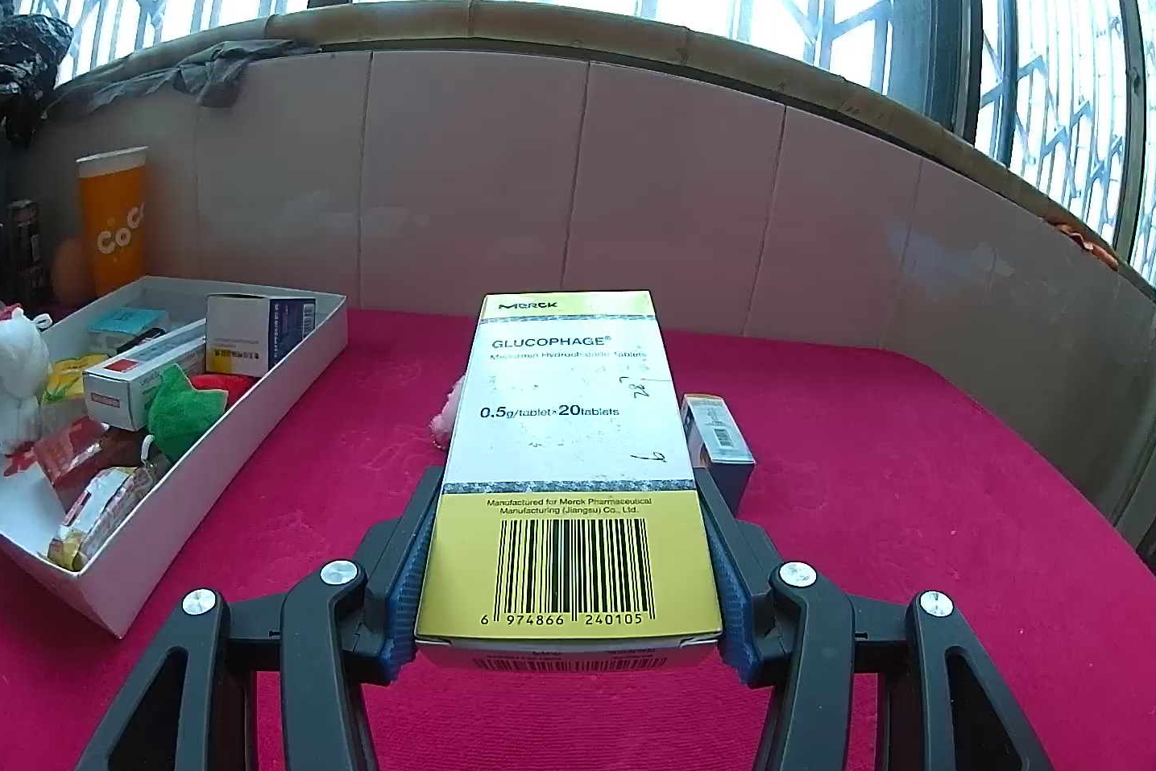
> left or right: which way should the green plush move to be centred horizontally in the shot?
Right.
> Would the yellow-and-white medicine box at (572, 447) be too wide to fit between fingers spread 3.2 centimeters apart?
Yes.
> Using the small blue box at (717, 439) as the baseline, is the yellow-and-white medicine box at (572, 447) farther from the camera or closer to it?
Closer.
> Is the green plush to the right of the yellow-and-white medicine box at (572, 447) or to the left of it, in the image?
Left.
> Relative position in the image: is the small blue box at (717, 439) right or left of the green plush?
Right.
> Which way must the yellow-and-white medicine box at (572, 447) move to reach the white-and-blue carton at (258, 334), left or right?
Left.
